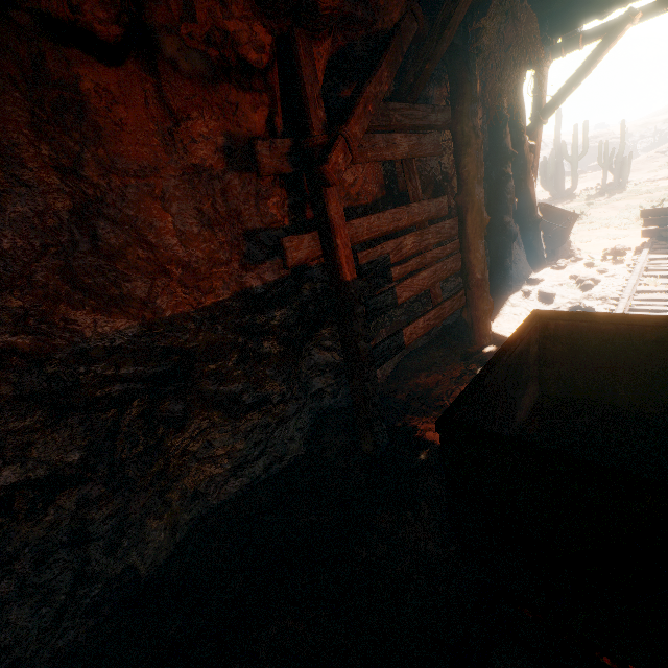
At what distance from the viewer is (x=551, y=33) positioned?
479 centimetres

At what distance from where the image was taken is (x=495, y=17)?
328cm

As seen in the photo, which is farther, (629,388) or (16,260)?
(629,388)

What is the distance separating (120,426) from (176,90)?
245 cm

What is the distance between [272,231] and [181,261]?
83cm

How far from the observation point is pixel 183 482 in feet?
10.2

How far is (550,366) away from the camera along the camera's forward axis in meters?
2.50

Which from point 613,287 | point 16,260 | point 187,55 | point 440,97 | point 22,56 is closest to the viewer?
point 22,56

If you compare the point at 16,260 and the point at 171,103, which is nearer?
the point at 16,260

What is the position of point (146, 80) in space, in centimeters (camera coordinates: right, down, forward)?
(-110, -149, 196)

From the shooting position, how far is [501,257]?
6.14 metres

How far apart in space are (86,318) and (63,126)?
115cm

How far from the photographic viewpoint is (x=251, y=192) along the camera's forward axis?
8.88 feet

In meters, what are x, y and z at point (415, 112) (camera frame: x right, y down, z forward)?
(0.88, -2.39, 3.60)

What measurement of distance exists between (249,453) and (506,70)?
204 inches

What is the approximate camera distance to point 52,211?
2.02 m

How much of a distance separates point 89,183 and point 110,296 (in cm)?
73

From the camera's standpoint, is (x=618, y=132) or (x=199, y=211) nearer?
(x=199, y=211)

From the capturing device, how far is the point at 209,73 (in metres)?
2.22

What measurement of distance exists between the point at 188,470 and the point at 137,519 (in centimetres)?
55

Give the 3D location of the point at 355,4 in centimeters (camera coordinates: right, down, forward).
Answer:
(17, -258, 262)

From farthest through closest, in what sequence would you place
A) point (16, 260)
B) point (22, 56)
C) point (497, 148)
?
point (497, 148) > point (16, 260) > point (22, 56)

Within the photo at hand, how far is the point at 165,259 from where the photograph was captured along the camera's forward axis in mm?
2404
